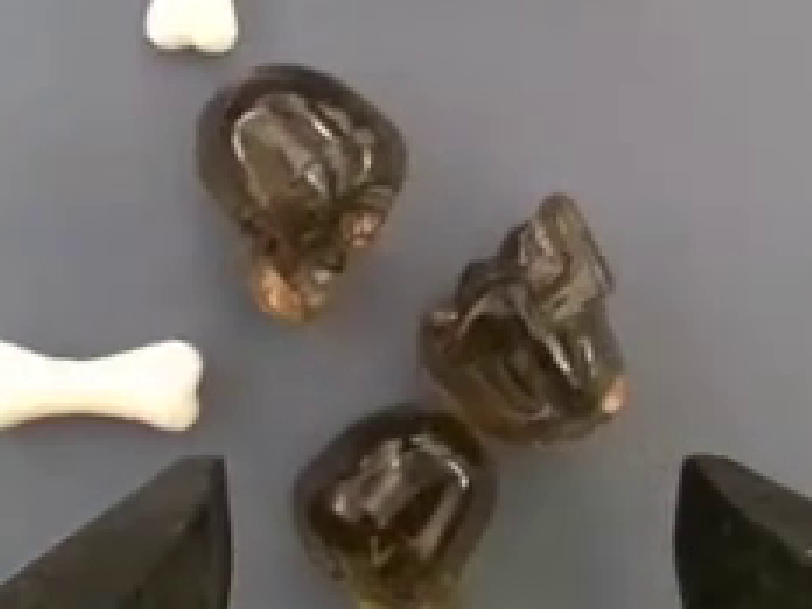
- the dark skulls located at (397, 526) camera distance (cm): 11.0
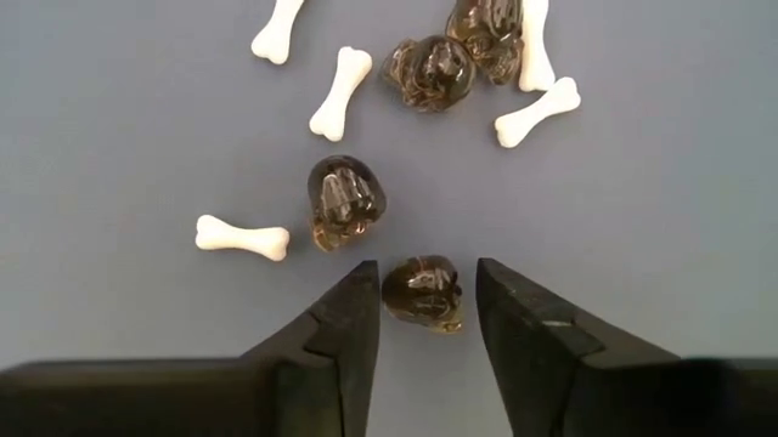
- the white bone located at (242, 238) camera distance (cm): 10.7
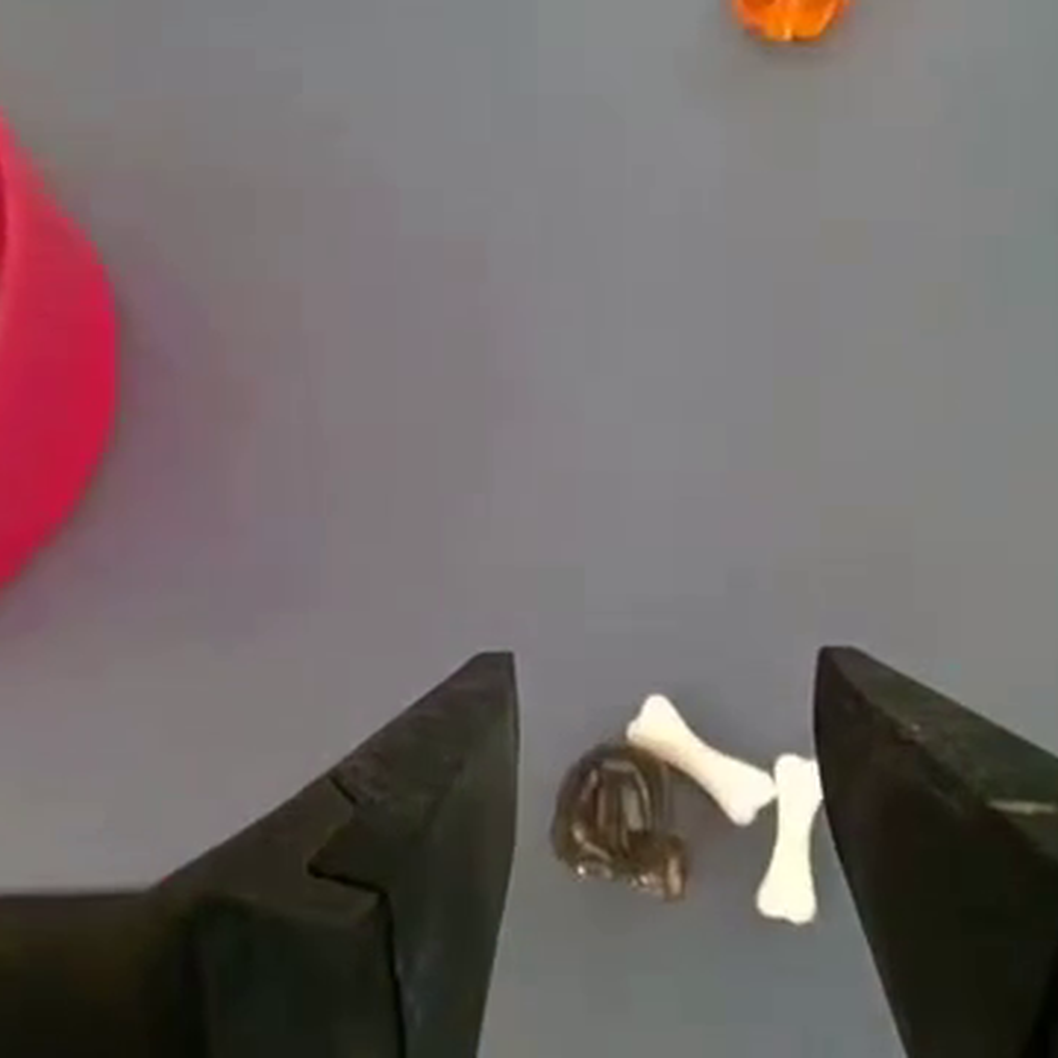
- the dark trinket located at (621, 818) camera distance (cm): 14.6
